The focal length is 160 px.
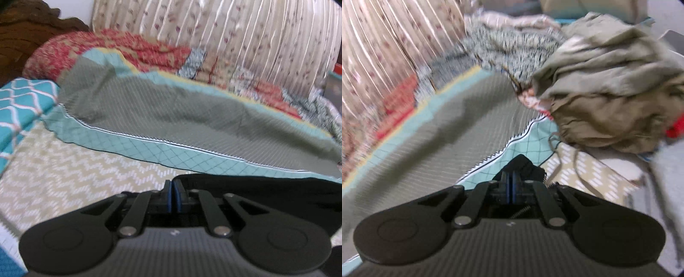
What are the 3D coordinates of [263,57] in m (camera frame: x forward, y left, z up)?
(0.927, -0.671, 0.670)

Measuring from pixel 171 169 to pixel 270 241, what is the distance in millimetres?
305

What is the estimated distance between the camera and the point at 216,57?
78.9 cm

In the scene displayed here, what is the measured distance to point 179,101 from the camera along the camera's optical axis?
1.641 feet

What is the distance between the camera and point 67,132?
14.77 inches

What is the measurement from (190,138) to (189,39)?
84.9cm

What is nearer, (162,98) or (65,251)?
(65,251)

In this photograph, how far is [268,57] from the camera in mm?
914

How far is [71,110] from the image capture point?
0.411 metres

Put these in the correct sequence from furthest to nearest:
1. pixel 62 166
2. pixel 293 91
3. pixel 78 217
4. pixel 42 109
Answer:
pixel 293 91 → pixel 42 109 → pixel 62 166 → pixel 78 217

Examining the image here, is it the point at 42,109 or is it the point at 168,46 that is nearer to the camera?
the point at 42,109

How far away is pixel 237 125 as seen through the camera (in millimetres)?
496

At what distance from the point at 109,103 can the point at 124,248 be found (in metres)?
0.484

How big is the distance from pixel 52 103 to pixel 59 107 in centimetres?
4.8

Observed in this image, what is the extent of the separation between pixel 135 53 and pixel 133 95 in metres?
0.333

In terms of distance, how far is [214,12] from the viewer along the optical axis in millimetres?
762

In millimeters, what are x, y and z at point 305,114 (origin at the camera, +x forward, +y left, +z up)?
(667, -744, 180)

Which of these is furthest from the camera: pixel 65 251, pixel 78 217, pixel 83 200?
pixel 83 200

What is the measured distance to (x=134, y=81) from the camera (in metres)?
0.502

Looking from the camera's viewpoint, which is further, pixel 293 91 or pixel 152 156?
pixel 293 91

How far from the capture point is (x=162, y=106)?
19.51 inches

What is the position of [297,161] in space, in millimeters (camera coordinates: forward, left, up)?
(445, -439, -58)

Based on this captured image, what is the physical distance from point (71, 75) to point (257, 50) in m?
1.169
